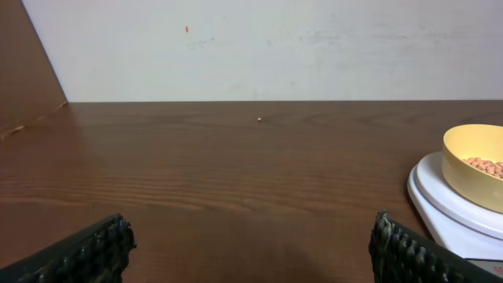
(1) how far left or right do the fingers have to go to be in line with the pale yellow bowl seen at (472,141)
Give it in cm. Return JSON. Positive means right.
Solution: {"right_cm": 26.9}
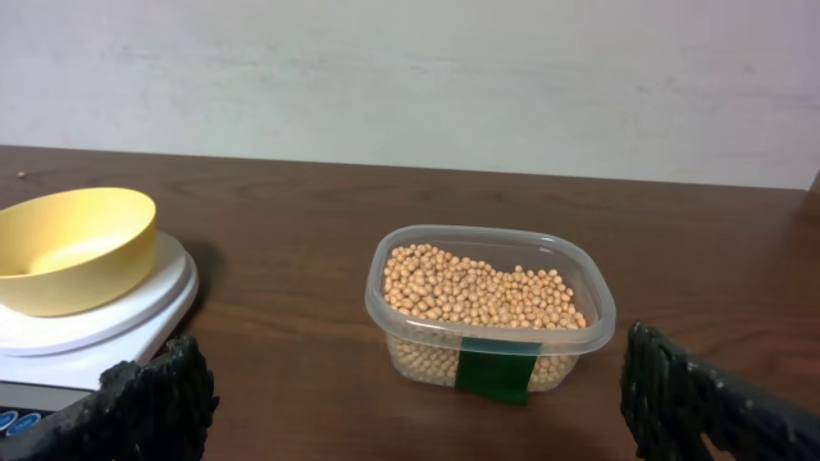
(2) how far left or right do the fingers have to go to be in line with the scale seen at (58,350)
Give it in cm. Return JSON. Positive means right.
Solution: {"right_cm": -22.8}
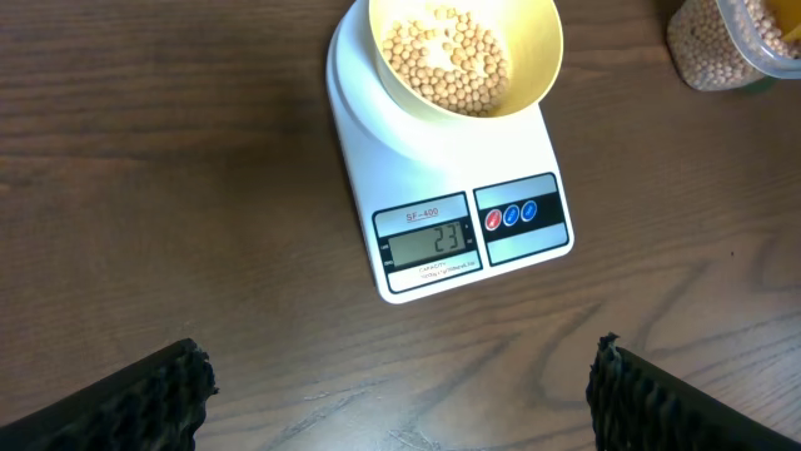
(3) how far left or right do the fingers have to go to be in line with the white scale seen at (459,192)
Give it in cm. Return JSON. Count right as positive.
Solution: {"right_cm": 3.9}
